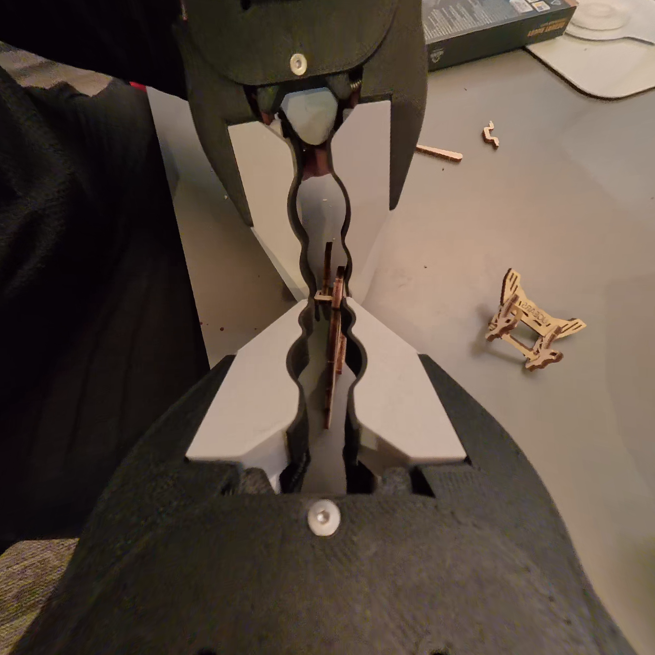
[INFO] the small assembled wooden stand at [531, 322] depth from viewpoint: 7in.
[INFO] farthest of the small pale peg at [322, 297] and the loose stick at [439, 153]: The loose stick.
[INFO] the white mat at [602, 71] distance from lens: 10in.
[INFO] camera range to pixel [27, 625]: 27in.
